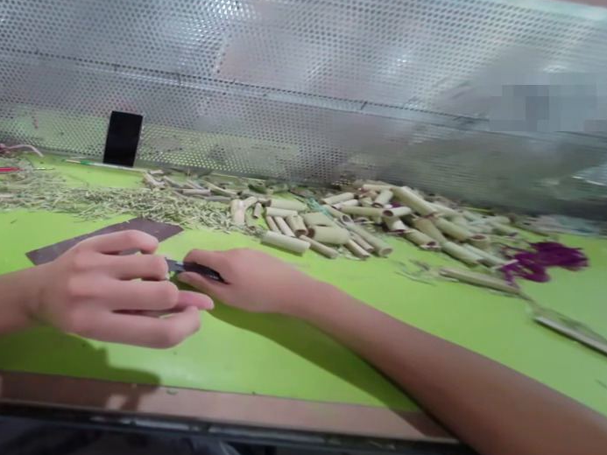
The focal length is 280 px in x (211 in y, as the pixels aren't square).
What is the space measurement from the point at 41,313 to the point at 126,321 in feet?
0.272

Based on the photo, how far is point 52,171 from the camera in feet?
1.377

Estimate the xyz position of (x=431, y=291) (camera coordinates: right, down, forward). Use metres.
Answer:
(0.156, 0.115, 0.540)

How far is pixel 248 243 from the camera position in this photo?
467 mm

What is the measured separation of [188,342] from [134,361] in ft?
0.180

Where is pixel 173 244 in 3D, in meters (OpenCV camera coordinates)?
(-0.165, 0.037, 0.369)

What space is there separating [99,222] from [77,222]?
1.30 inches

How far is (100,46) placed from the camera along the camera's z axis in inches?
69.69

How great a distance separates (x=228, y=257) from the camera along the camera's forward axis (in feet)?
1.011

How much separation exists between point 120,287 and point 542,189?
68.66 inches

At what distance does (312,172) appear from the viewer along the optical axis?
2.966ft

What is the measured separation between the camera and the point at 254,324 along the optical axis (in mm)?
314

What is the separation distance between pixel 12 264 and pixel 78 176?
0.322 metres

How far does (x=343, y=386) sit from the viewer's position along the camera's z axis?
0.993ft

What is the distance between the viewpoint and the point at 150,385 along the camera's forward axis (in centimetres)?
20.9

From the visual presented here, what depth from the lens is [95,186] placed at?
0.427 m

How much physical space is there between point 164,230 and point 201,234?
0.061 m

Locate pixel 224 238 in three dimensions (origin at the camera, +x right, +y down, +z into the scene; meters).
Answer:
(-0.111, 0.026, 0.447)
